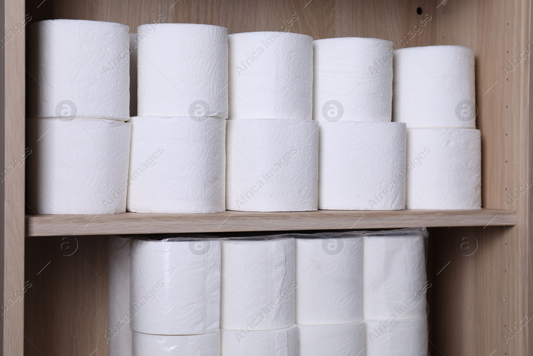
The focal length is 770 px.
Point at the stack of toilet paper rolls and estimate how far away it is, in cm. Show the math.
Position in the image: (77, 117)
Edges: (77, 213), (78, 19)
Size in pixels = √((78 − 77)² + (213 − 19)²) = 194 px
True size ≈ 20.4 cm
Distance from the camera = focal length × true size / size in pixels = 770 × 20.4 / 194 = 81.0 cm
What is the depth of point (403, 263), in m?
0.902
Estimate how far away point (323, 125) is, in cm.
89.9
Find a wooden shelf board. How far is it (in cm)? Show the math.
Position in the image: (257, 220)
Edges: (29, 224), (514, 216)
Size in pixels = √((514 − 29)² + (224 − 216)²) = 485 px
True size ≈ 52.6 cm
Distance from the camera = focal length × true size / size in pixels = 770 × 52.6 / 485 = 83.5 cm
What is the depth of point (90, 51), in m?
0.811
